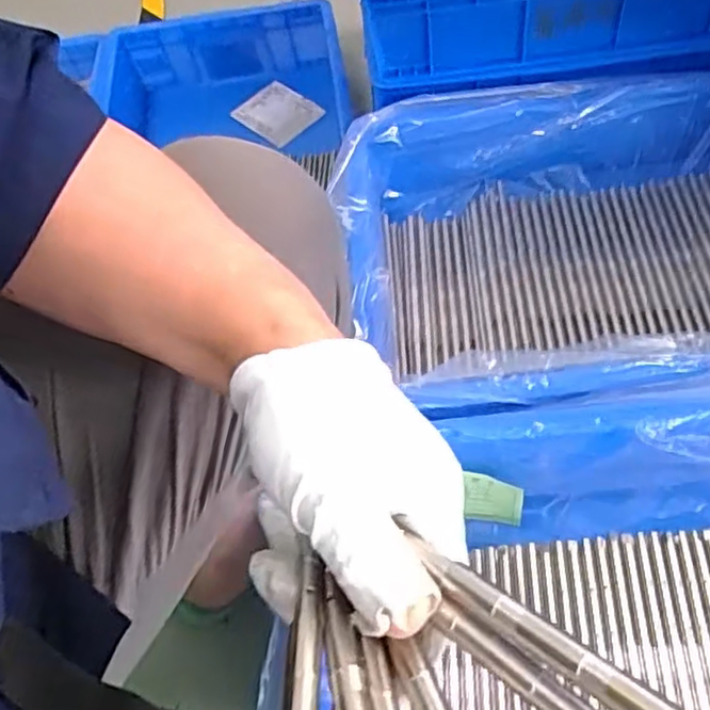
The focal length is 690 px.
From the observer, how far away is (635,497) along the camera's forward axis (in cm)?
54.5

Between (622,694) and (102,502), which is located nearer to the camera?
(622,694)

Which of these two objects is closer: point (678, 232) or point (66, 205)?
point (66, 205)

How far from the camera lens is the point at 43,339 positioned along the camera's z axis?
34.5 centimetres

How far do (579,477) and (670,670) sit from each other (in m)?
0.13

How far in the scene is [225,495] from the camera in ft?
1.32

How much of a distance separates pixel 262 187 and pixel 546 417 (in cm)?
24.7

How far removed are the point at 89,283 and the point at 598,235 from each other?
48.1 cm

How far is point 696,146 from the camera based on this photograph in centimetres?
63.0

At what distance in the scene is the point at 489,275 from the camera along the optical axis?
24.75 inches

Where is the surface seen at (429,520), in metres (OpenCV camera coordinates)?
(0.025, 0.052, 0.230)

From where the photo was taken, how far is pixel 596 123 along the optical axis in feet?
2.04

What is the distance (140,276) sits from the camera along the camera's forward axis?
0.922ft

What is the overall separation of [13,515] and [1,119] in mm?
153

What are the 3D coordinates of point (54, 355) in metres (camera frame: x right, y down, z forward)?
(-0.142, -0.002, 0.349)

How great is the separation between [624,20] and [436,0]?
0.610 ft

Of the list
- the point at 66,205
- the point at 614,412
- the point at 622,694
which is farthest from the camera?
the point at 614,412

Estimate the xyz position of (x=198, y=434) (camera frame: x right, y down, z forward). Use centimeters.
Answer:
(-7.7, 3.8, 36.4)

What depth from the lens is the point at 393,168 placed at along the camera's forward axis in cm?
64.7

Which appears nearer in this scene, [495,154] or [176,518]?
[176,518]

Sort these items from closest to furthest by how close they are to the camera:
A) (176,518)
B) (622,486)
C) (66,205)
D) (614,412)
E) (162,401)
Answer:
(66,205)
(162,401)
(176,518)
(614,412)
(622,486)

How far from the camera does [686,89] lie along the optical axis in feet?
1.98

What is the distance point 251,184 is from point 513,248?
0.988 feet
